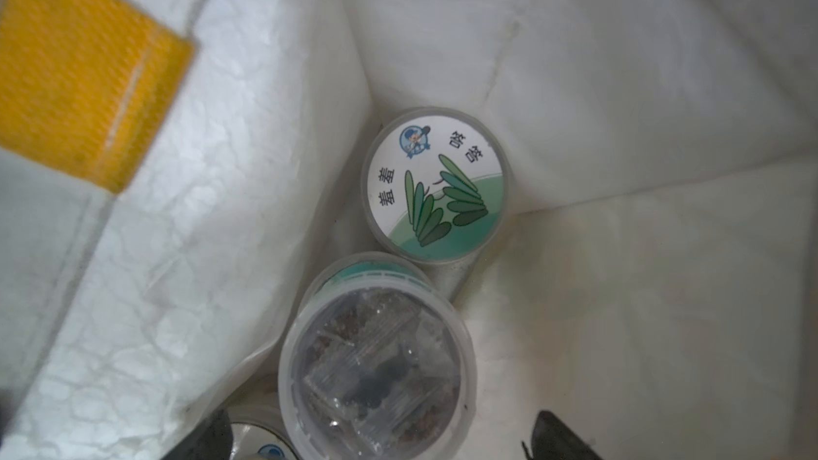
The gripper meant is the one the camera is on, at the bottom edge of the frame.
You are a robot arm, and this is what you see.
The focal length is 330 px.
To center the picture-lid jar at (433, 184) on the gripper's axis, what sideways and vertical motion is required?
26 mm right, then 38 mm up
What is the forward (approach-axis) distance from the jaw tips to the picture-lid jar at (433, 184)?
112 mm
